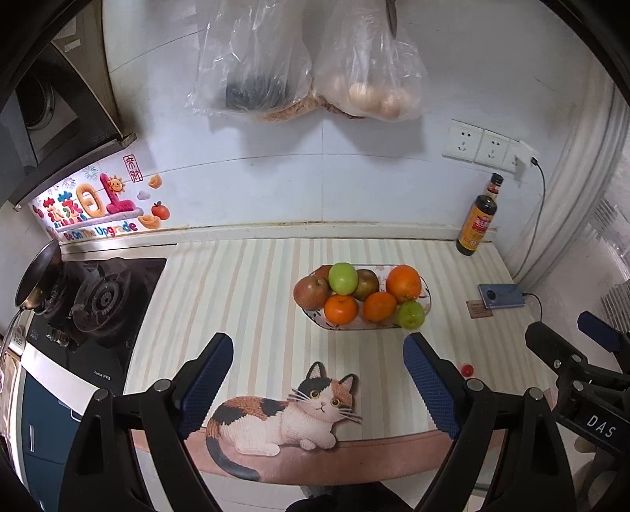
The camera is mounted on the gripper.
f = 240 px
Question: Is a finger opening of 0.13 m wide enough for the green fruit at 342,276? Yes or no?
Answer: Yes.

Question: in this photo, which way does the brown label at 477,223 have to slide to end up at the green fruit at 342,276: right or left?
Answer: Left.

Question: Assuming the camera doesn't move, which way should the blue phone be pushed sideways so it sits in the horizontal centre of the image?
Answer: Left.

